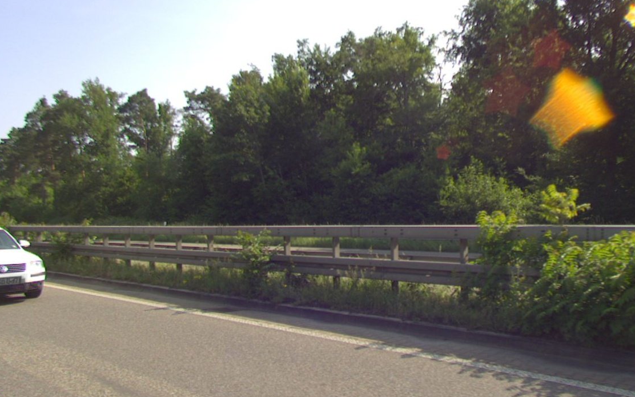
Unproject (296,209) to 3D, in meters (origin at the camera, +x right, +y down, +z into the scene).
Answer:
(-1.79, 0.98, 50.44)

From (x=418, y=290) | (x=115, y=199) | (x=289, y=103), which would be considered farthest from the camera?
(x=115, y=199)

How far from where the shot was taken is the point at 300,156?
52332mm

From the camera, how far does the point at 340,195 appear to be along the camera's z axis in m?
43.6

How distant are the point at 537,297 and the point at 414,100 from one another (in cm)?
4361

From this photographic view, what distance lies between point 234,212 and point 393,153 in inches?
618

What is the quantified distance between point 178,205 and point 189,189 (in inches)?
111

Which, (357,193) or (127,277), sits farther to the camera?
(357,193)

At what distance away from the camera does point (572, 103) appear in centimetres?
2626

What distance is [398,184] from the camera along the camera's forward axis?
40.5 meters

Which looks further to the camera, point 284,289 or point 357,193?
point 357,193

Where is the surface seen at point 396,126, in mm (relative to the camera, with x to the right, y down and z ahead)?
(7369, -6530, 52856)

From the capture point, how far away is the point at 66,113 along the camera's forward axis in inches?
3273

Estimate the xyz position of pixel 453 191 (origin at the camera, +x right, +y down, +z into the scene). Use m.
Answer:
(9.50, -0.49, 39.02)

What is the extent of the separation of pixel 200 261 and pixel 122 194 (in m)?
68.0

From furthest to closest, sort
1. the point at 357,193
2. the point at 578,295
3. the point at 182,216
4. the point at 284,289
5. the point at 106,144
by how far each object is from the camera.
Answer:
1. the point at 106,144
2. the point at 182,216
3. the point at 357,193
4. the point at 284,289
5. the point at 578,295

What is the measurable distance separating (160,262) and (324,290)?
18.8 ft

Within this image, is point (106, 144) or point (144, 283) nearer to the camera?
point (144, 283)

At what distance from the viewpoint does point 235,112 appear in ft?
159

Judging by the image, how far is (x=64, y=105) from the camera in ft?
269

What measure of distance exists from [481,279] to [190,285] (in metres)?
6.35

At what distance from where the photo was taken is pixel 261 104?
51.5 meters

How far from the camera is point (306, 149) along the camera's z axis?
5175cm
